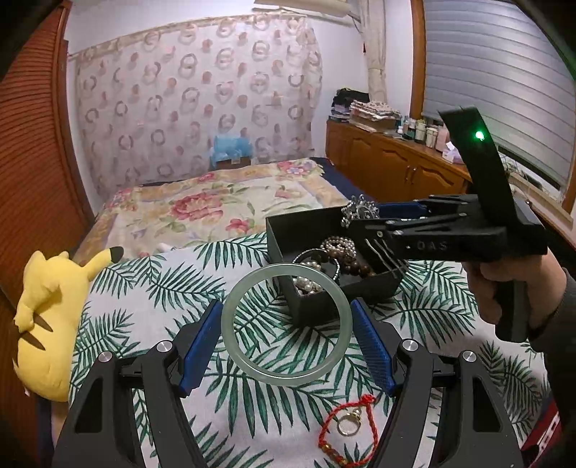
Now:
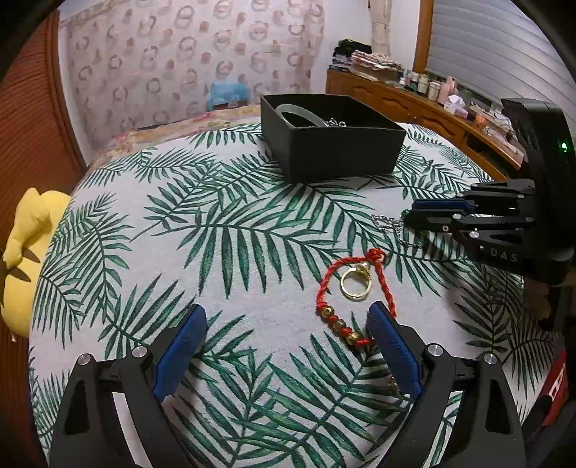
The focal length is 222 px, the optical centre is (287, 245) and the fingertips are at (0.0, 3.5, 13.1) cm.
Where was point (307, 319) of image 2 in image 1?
[312, 451]
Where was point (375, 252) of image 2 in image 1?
[367, 398]
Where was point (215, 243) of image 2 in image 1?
[237, 393]
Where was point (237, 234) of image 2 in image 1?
[255, 386]
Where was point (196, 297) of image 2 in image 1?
[228, 436]
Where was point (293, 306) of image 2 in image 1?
[301, 443]
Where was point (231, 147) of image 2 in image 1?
[239, 271]
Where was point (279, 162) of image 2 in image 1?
[286, 298]
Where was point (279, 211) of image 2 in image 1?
[289, 362]
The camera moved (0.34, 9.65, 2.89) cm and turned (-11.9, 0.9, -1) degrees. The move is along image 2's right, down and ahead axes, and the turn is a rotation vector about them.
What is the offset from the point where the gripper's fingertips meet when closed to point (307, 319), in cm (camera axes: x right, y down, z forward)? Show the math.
Match in image 1: (312, 451)
Lens distortion: too large to triangulate
Depth by eye ≈ 12.4 cm
Right of the camera ≈ 1.1 cm
Down from the camera ≈ 4.3 cm
Offset = (right, down, depth) − fingertips = (1.1, 4.3, 12.4) − (0.0, 3.5, 13.1) = (1.1, 0.8, -0.7) cm
Between the fingers? yes
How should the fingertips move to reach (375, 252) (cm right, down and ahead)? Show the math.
Match in image 1: (367, 398)
Lens distortion: too large to triangulate
Depth by eye ≈ 14.8 cm
Right of the camera ≈ 6.2 cm
Down from the camera ≈ 0.5 cm
Offset = (right, down, depth) − fingertips = (6.2, 0.5, 14.8) − (0.0, 3.5, 13.1) = (6.2, -3.0, 1.7) cm
Between the fingers? no
